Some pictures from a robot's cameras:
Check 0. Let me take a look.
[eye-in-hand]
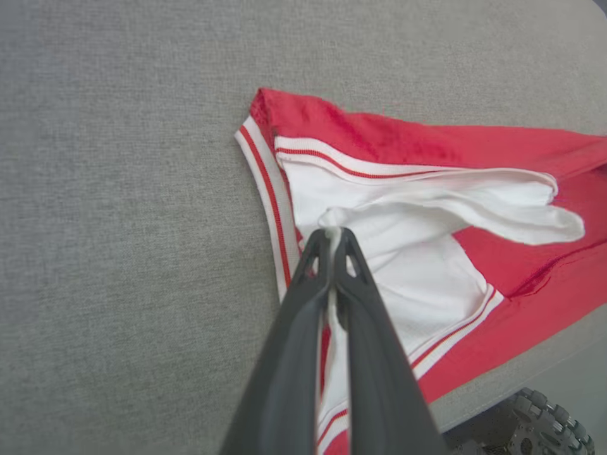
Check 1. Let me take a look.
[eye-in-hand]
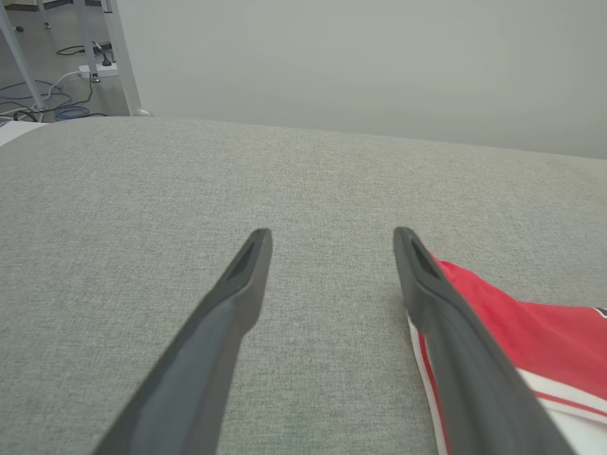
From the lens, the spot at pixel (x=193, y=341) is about 0.067 m away.
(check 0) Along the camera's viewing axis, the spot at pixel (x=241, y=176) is 0.177 m out.
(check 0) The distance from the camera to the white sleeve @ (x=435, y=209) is 0.165 m.
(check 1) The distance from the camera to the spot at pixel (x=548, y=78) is 0.540 m.
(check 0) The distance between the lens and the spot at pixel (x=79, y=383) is 0.144 m.
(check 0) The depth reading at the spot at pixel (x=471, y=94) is 0.250 m.
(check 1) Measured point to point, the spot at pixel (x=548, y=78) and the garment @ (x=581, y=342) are 0.576 m apart.
